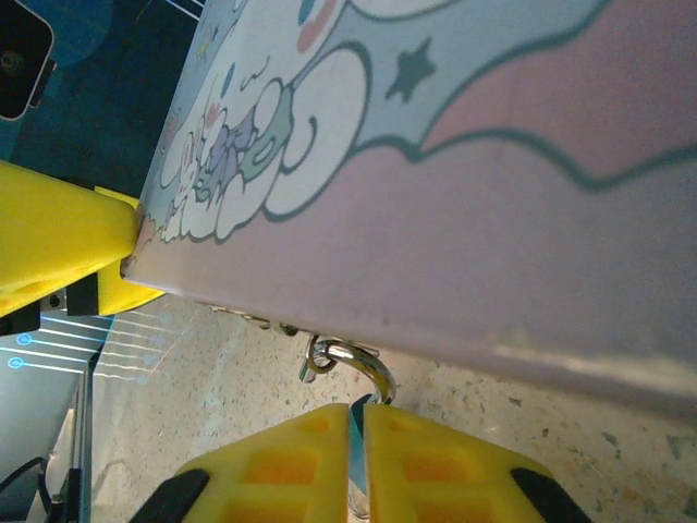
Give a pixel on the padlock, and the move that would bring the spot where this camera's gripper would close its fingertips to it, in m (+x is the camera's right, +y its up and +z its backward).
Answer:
[370, 365], offset (0.004, 0.009, -0.017)

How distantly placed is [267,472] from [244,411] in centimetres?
13.6

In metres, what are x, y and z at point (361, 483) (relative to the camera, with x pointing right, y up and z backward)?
(0.003, -0.062, -0.120)

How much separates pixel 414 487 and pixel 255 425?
14.4cm

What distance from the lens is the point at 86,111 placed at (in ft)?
1.829

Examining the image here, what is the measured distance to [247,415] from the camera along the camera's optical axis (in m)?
0.197

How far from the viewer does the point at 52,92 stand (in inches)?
21.02

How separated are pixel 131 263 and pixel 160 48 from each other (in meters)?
0.580

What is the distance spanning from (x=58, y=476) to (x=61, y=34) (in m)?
0.552

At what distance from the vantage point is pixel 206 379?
25.0 centimetres

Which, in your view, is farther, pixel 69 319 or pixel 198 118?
pixel 69 319

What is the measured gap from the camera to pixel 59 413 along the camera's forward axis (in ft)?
2.119

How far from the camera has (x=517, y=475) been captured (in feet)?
0.203

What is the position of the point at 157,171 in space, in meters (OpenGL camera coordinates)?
(-0.059, 0.029, -0.131)

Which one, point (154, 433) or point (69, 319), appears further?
point (69, 319)

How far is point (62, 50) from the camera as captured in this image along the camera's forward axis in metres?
0.527

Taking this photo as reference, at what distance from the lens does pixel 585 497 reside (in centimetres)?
8.1

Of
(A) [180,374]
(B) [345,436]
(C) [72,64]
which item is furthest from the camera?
(C) [72,64]
